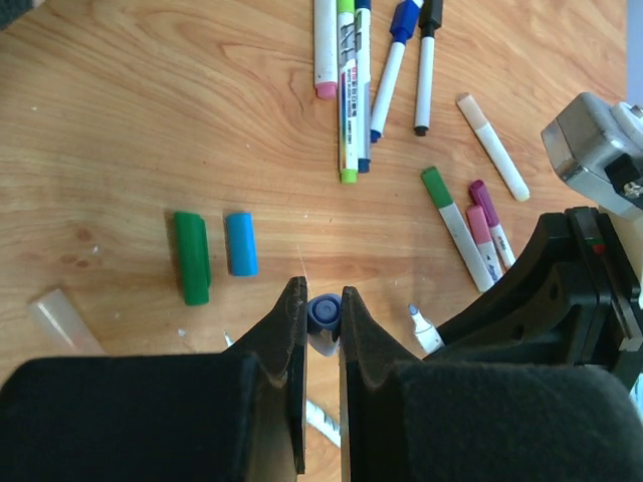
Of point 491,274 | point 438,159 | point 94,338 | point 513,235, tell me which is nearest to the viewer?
point 94,338

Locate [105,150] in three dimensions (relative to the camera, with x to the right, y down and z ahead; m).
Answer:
(-0.091, -0.039, 0.160)

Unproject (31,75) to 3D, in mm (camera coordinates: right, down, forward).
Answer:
(-111, -63, 145)

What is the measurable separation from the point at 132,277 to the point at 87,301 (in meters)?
0.019

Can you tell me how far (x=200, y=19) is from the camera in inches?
7.28

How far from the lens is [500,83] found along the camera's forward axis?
0.356 metres

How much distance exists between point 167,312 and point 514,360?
17.7cm

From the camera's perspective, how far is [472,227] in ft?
1.047

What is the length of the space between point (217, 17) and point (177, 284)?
0.428ft

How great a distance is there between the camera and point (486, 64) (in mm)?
342

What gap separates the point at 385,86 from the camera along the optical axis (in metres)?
0.251

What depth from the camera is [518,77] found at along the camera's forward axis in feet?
1.241

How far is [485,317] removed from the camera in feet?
0.751

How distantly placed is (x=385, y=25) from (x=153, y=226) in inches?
7.98

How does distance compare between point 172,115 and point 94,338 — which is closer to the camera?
point 94,338

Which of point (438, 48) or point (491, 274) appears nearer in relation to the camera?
point (438, 48)

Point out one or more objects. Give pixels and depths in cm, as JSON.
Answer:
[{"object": "dark blue pen cap", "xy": [324, 313], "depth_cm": 13.3}, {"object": "translucent cap", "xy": [60, 319], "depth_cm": 14.5}, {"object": "light blue cap", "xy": [240, 243], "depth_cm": 18.8}, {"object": "loose green cap", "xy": [190, 256], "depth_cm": 17.2}]

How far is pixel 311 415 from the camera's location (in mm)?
212
